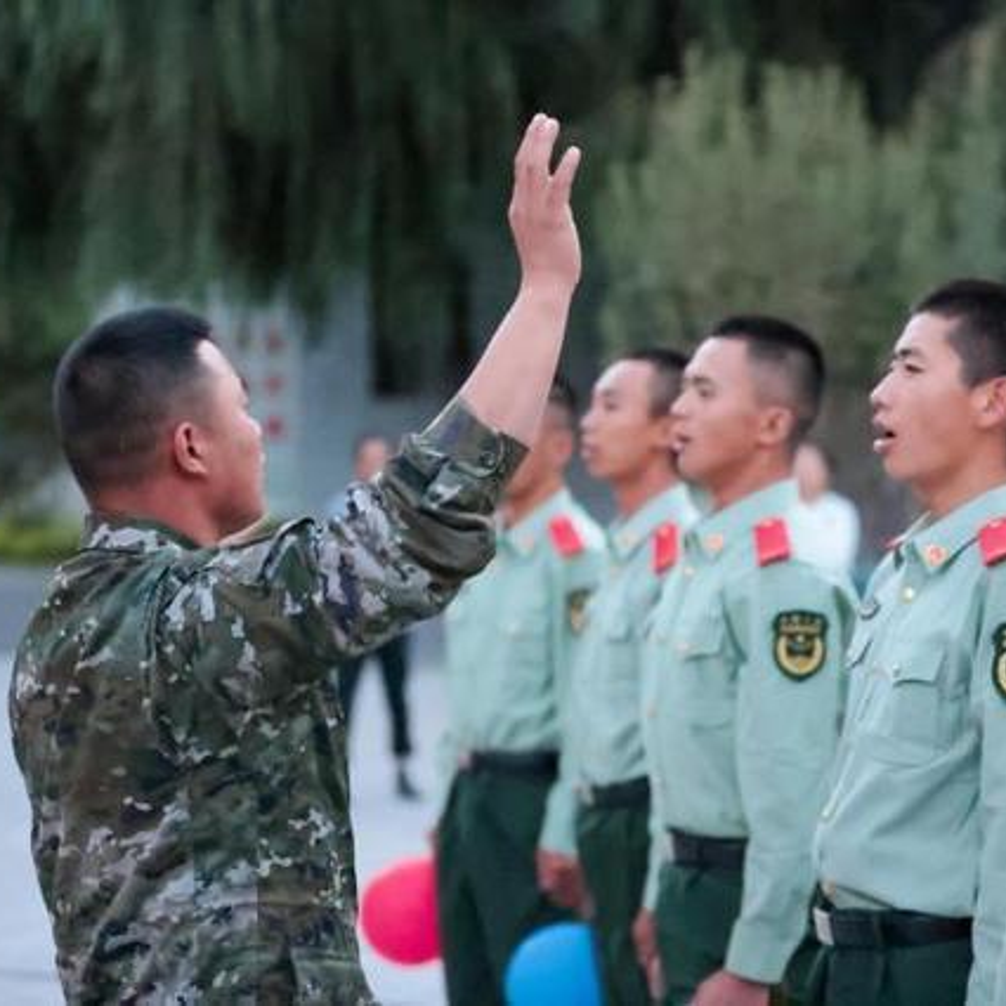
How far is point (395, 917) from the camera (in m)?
9.984
